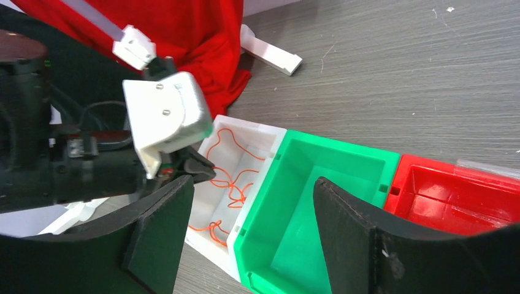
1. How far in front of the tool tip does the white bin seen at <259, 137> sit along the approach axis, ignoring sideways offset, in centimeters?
About 15.5cm.
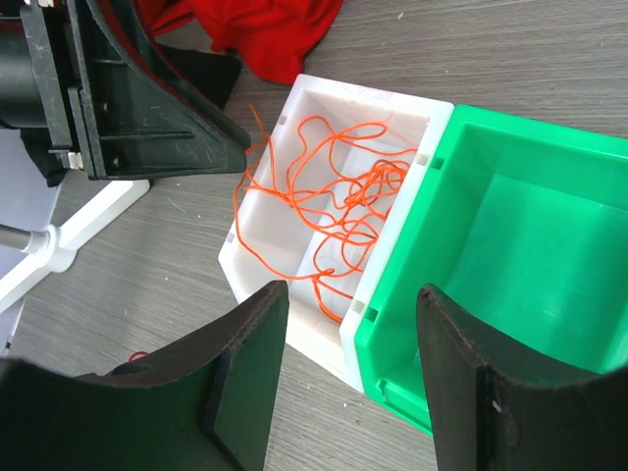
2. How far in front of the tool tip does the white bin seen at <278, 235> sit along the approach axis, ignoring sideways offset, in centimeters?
About 12.7cm.
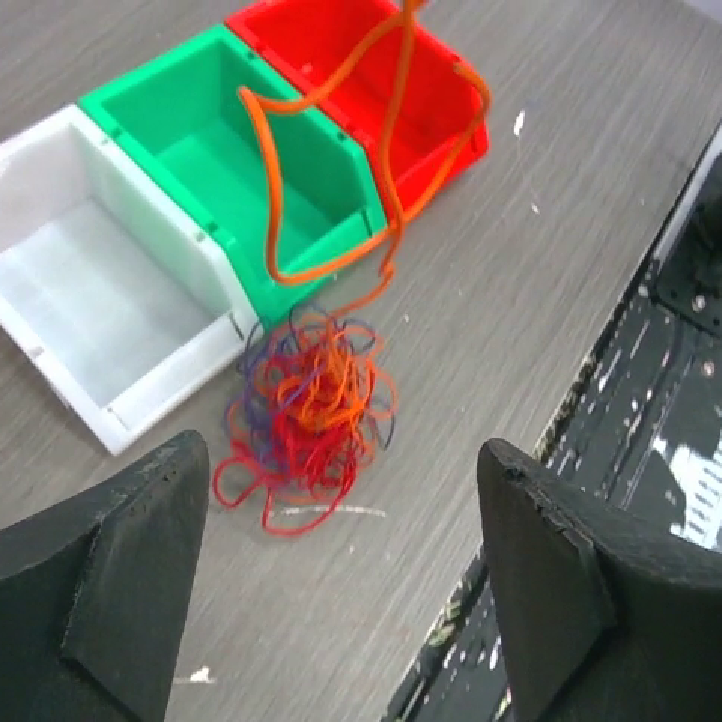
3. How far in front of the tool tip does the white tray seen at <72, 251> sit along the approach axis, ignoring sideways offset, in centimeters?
About 26.6cm.
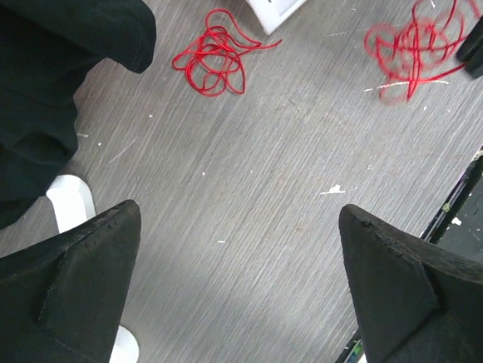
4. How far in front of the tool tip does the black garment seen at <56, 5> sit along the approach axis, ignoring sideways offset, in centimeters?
About 6.8cm.
